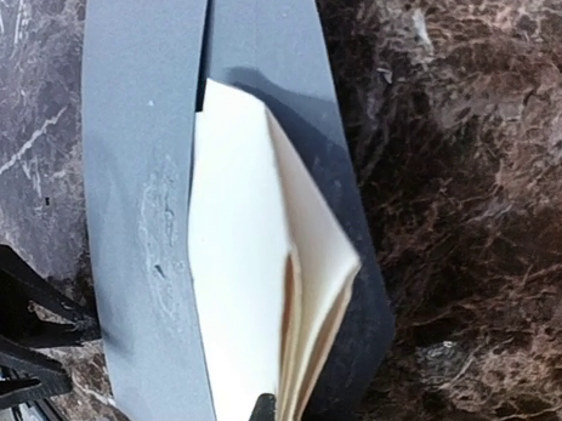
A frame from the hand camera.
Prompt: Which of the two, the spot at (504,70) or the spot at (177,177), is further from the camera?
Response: spot at (177,177)

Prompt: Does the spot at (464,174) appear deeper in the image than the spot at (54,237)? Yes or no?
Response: No

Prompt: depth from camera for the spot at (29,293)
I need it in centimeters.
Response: 19.2

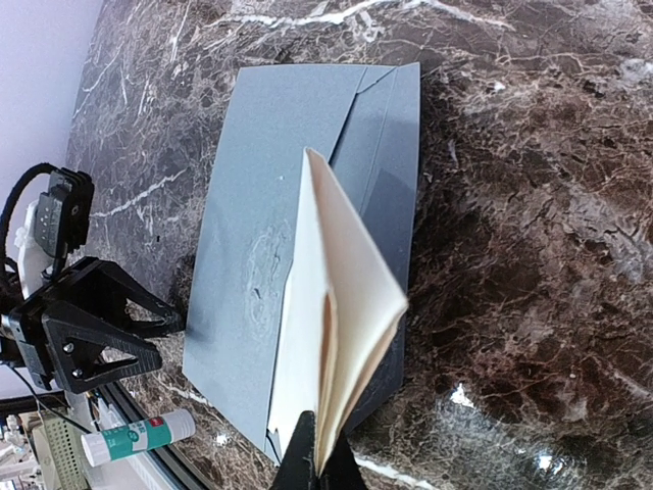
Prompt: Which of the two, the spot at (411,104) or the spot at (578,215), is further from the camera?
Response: spot at (411,104)

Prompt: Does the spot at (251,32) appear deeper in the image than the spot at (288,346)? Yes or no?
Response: Yes

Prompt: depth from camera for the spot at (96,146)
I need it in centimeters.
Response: 40.4

